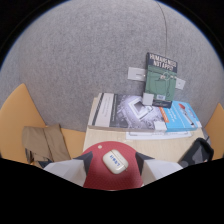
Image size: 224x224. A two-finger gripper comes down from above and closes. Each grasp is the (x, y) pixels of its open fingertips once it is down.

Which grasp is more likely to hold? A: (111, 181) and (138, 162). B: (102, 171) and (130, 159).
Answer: B

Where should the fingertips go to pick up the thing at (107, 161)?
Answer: [[103, 170], [125, 155]]

